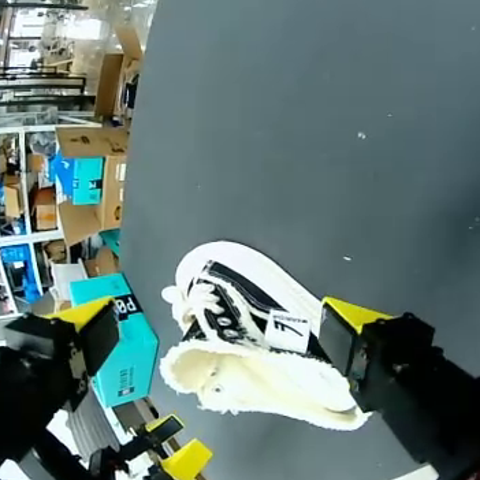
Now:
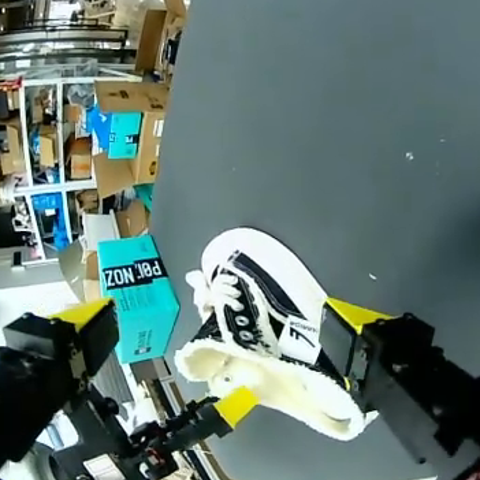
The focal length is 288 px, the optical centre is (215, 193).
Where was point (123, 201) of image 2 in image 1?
[91, 250]
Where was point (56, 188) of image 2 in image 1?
[23, 239]
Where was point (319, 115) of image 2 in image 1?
[274, 119]
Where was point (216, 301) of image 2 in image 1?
[196, 308]
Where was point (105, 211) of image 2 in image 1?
[74, 260]
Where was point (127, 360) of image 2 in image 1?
[111, 403]
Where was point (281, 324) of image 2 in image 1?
[264, 320]
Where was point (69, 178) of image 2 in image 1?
[35, 229]
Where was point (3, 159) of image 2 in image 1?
out of view
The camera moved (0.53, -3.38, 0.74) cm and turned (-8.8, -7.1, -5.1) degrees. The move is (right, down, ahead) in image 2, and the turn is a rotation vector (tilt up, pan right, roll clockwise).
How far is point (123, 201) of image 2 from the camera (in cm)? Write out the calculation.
Match in image 1: (91, 250)
Lens distortion: too large to triangulate
Depth: about 309.5 cm
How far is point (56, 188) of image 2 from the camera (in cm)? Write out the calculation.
Match in image 1: (23, 239)
Lens distortion: too large to triangulate
Depth: about 275.7 cm
